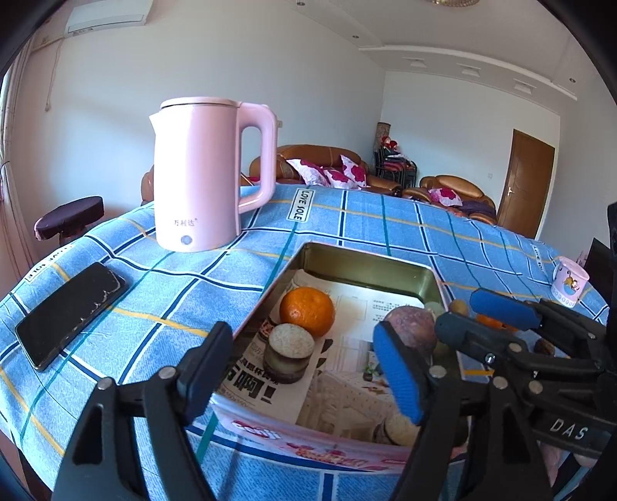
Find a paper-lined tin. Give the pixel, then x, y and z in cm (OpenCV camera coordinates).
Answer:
[370, 265], at (7.6, 0.2, 25.5)

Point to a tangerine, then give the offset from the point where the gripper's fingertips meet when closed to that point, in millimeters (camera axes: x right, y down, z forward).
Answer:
(307, 311), offset (5, 2, 47)

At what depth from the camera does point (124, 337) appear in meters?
0.16

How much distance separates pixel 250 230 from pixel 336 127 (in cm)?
341.1

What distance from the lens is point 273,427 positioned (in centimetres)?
9.0

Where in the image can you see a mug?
(570, 282)

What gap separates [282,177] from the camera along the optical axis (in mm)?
2257

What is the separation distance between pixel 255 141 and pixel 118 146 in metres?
1.45

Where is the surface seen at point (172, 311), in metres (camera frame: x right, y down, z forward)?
(-0.120, 0.044, 0.192)

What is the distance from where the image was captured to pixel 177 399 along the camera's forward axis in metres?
0.06

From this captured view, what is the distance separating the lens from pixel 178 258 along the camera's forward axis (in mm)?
285

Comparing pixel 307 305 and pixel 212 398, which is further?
pixel 307 305

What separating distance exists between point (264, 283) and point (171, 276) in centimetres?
11.2

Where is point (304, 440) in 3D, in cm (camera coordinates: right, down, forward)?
(0.1, 8.4, 8.9)

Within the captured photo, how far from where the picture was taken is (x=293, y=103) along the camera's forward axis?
2.42m

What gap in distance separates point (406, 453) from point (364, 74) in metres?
4.57

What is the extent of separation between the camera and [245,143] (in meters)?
2.25

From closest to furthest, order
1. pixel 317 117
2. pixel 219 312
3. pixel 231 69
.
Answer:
pixel 219 312 < pixel 231 69 < pixel 317 117

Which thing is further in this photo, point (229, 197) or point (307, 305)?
point (229, 197)

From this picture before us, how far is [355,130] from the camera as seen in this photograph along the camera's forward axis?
3411 mm
